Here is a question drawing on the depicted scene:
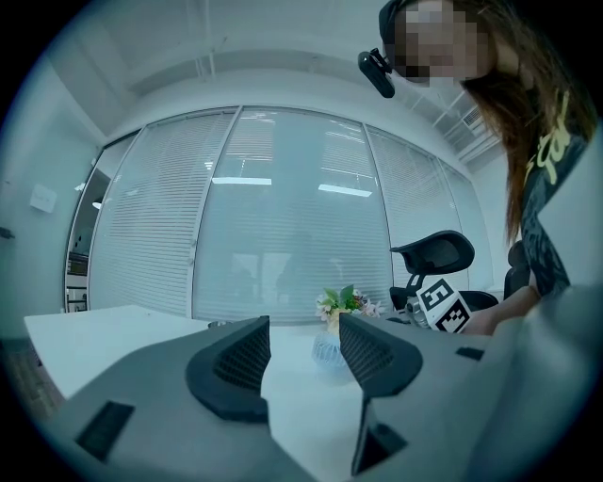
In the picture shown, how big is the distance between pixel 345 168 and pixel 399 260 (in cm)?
68.1

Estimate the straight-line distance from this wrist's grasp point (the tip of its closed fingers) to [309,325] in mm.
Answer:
600

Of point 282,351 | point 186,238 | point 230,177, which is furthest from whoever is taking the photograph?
point 230,177

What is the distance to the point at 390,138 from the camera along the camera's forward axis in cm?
107.8

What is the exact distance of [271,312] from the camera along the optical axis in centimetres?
61.8

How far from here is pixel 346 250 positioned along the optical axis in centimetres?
73.0

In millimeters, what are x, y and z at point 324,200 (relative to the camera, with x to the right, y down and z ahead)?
(118, -228, 775)

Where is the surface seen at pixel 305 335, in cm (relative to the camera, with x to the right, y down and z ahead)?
(0.9, 37.1, 49.7)

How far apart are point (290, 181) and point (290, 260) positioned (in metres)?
0.447

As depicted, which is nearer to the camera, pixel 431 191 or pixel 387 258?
pixel 387 258

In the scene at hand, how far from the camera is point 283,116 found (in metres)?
0.897

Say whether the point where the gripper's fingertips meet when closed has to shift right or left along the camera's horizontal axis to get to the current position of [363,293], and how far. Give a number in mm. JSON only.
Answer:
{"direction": "right", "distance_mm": 306}

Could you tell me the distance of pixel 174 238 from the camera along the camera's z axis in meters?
0.602

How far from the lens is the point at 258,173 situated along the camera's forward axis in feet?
2.480

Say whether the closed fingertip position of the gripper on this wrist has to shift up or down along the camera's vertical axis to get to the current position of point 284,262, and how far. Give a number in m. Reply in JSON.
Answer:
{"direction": "down", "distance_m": 0.047}

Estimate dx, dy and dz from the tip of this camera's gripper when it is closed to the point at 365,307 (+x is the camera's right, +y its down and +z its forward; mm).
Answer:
(220, 192, 365)

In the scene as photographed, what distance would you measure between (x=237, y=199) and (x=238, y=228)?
0.167 metres

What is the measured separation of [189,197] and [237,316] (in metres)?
0.701

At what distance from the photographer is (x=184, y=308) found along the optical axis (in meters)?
0.535

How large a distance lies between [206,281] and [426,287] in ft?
2.643

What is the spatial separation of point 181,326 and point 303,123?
56.37 inches

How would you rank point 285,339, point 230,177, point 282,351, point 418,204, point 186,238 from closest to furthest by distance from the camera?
point 282,351 → point 285,339 → point 186,238 → point 230,177 → point 418,204

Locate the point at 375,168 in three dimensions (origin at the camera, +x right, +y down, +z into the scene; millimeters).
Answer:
(522, -528, 901)

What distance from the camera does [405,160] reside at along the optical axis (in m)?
1.030

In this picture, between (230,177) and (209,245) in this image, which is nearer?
(209,245)

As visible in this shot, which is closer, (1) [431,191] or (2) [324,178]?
(2) [324,178]

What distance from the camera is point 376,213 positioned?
813mm
